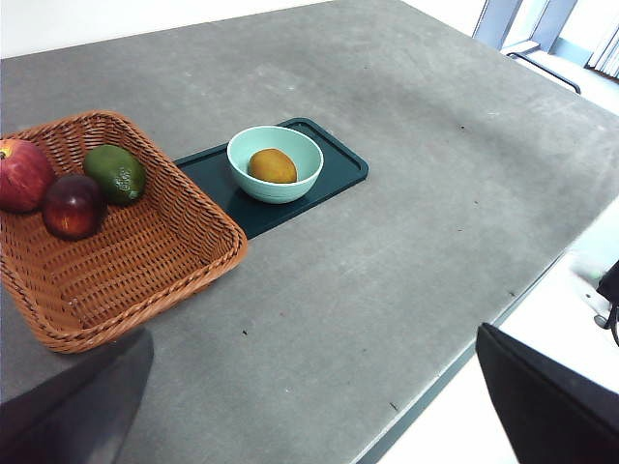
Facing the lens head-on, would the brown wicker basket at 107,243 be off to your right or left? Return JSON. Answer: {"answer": "right"}
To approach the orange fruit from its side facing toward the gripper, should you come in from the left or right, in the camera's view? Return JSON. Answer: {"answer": "right"}
